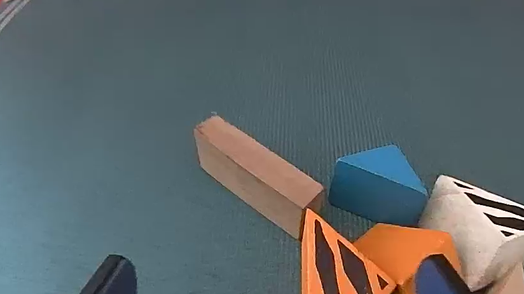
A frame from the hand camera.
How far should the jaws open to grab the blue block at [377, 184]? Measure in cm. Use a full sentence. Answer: From the image, the width of the blue block at [377, 184] is estimated at 3.9 cm.
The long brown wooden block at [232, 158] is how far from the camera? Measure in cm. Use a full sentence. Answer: Seen from the camera, the long brown wooden block at [232, 158] lies at a depth of 15.8 cm.
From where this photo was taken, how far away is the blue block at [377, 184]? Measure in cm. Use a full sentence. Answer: The distance between the lens and the blue block at [377, 184] is 15.5 cm.
